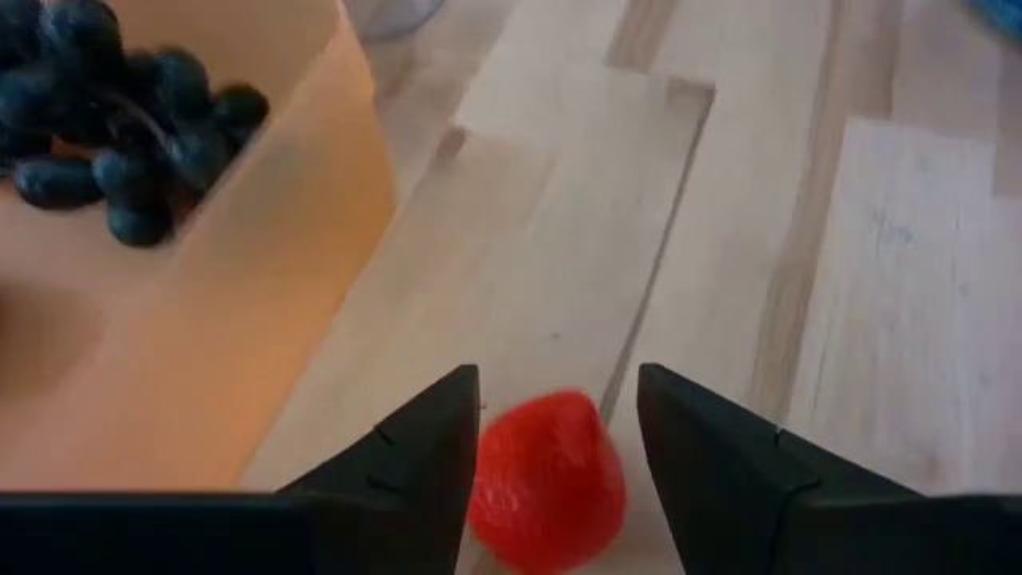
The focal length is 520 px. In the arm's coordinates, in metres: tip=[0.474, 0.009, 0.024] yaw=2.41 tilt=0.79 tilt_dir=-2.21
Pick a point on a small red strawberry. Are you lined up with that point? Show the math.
Small red strawberry: at (548, 478)
Where the gripper would land if it went straight down: (563, 391)
Gap right in the image ≈ -0.003 m
Gap up in the image ≈ -0.019 m
Image right, in the arm's axes = (cos(yaw), sin(yaw)) = (cos(2.41), sin(2.41)) = (-0.744, 0.668)
Image up, in the arm's axes = (-sin(yaw), cos(yaw)) = (-0.668, -0.744)
Move = gap right × image right + gap up × image up = -0.003 × (-0.744, 0.668) + (-0.019) × (-0.668, -0.744) = (0.015, 0.012) m
Target = tip + move = (0.474, 0.009) + (0.015, 0.012) = (0.489, 0.021) m
Length of the move = √(0.015² + 0.012²) = 0.019 m
Lined up (within 0.02 m)? 0.019 < 0.02, so yes
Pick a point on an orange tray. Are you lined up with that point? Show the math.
Orange tray: at (240, 273)
Where the gripper would land if it went straight down: (563, 391)
Gap right in the image ≈ -0.071 m
Gap up in the image ≈ 0.024 m
Image right, in the arm's axes = (cos(yaw), sin(yaw)) = (cos(2.41), sin(2.41)) = (-0.744, 0.668)
Image up, in the arm's axes = (-sin(yaw), cos(yaw)) = (-0.668, -0.744)
Move = gap right × image right + gap up × image up = -0.071 × (-0.744, 0.668) + 0.024 × (-0.668, -0.744) = (0.037, -0.065) m
Target = tip + move = (0.474, 0.009) + (0.037, -0.065) = (0.511, -0.056) m
Length of the move = √(0.037² + (-0.065)²) = 0.075 m
Lined up (within 0.02 m)? 0.075 ≥ 0.02, so no
